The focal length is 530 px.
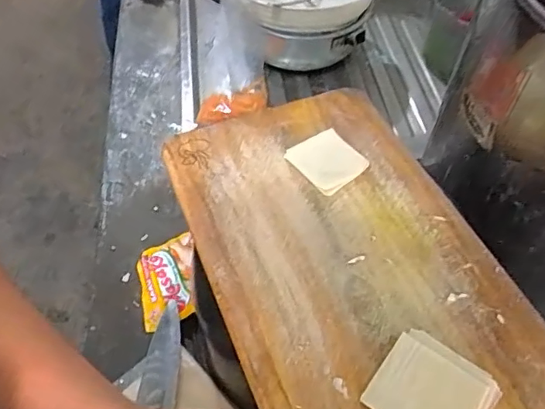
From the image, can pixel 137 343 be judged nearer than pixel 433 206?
No

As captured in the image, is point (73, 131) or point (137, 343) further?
point (73, 131)

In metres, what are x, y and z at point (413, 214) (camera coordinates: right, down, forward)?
(0.100, 0.007, 0.374)

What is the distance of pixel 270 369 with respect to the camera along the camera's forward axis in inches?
12.01

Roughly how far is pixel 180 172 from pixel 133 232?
0.609 feet

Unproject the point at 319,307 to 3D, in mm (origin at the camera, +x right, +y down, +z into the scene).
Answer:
(29, 65, 329)

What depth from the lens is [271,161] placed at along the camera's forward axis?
40.4 centimetres

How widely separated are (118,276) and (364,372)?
30.9cm

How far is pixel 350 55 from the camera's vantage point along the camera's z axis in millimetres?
749

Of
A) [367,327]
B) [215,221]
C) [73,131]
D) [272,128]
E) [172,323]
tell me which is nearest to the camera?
[367,327]

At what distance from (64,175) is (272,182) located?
1.458 meters

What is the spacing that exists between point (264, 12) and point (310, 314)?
443 mm

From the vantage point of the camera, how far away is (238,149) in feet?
1.347

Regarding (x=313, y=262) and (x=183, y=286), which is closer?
(x=313, y=262)

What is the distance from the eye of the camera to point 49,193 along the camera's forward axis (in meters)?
1.669

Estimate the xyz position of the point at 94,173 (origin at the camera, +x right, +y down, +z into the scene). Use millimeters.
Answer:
(-563, -97, 1668)

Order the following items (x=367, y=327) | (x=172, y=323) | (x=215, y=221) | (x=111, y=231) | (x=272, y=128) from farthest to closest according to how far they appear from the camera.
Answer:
(x=111, y=231) > (x=172, y=323) > (x=272, y=128) > (x=215, y=221) > (x=367, y=327)

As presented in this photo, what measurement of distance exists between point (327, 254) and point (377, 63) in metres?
0.460

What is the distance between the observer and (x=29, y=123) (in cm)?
177.6

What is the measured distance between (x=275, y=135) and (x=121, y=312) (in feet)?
0.760

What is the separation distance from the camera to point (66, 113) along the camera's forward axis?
172.9cm

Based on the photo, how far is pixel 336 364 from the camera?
305mm

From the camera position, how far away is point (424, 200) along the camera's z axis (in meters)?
0.381
